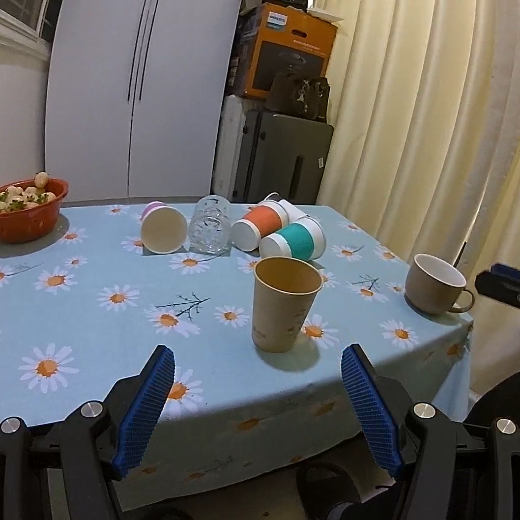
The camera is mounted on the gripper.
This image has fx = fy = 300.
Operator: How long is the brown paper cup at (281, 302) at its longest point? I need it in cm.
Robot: 10.1 cm
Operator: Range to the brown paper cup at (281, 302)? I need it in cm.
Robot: 28.0 cm
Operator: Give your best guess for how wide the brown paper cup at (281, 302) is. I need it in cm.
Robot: 5.7 cm
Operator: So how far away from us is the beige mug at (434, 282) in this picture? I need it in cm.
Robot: 40.3 cm
